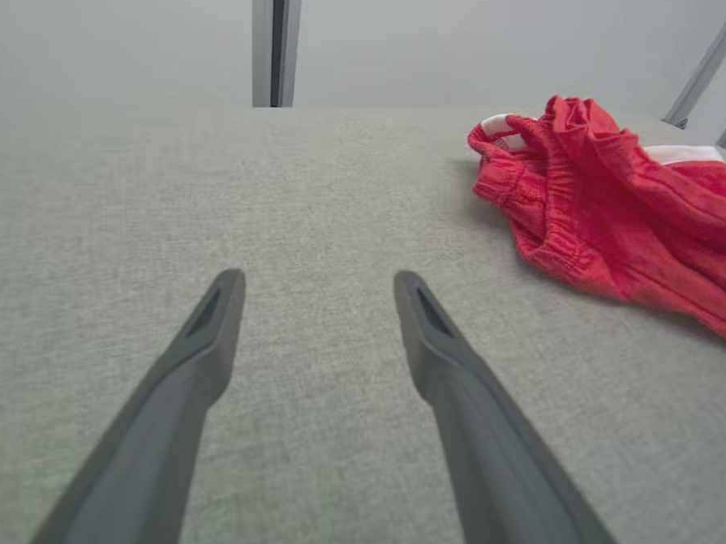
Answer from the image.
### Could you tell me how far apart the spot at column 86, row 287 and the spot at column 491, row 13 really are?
76.8 cm

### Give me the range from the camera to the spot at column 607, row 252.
20.5 cm

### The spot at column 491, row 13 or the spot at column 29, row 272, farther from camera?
The spot at column 491, row 13

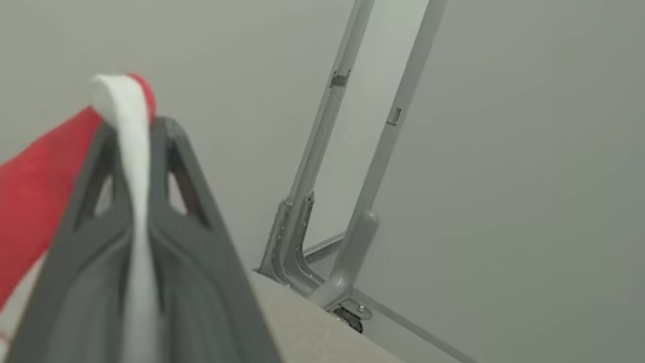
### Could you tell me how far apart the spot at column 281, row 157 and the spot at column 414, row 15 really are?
36.8 cm

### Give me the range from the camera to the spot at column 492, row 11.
108.4 cm

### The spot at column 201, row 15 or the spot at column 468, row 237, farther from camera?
The spot at column 468, row 237

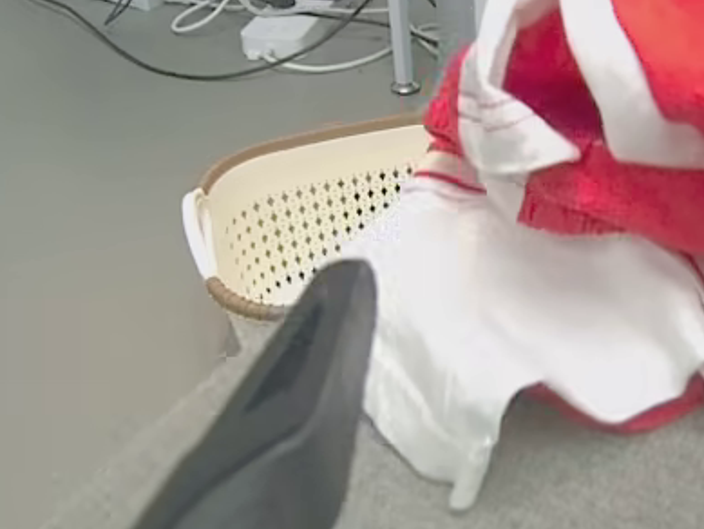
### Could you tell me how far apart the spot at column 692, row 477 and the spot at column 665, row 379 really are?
2.7 cm

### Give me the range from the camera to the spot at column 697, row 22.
18.4 cm

